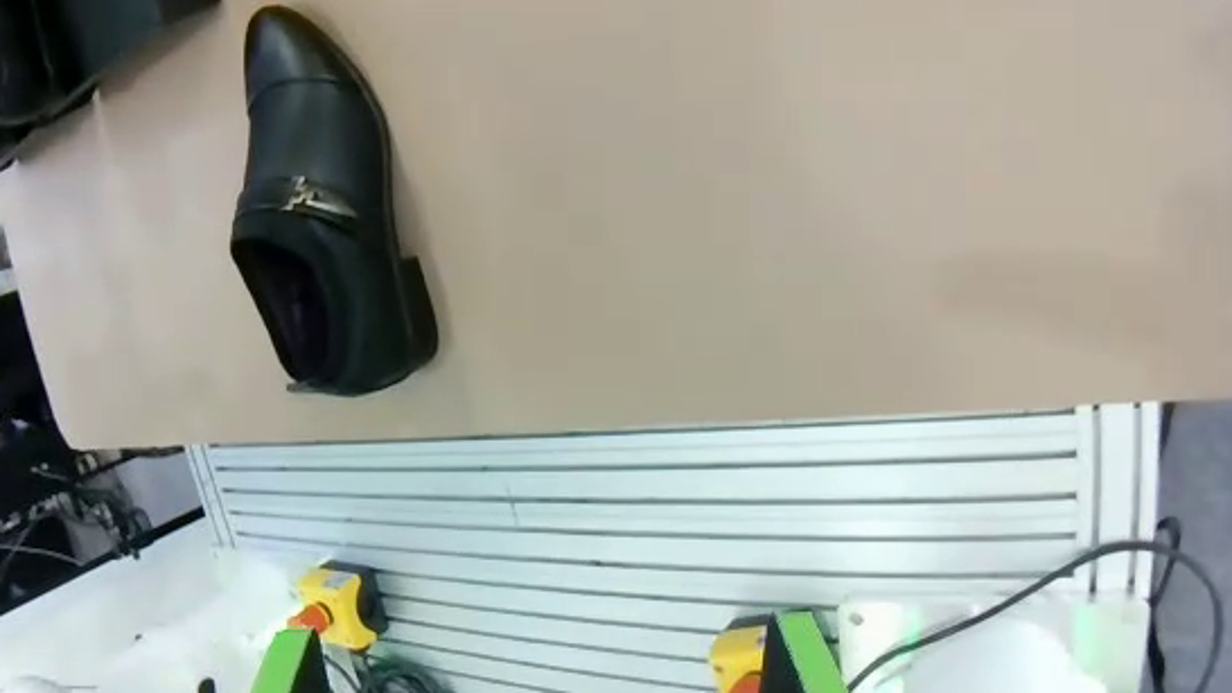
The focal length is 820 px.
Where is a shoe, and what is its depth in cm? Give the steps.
Pixel: (344, 305)
Opposite edges: (235, 221), (388, 182)
Size in pixels = √((388 − 235)² + (221 − 182)²) = 158 px
Physical size ≈ 9.9 cm
Depth = focal length × physical size ÷ size in pixels = 820 × 9.9 ÷ 158 = 51.4 cm
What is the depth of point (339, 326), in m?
0.48
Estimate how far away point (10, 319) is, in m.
1.83
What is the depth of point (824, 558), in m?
0.59
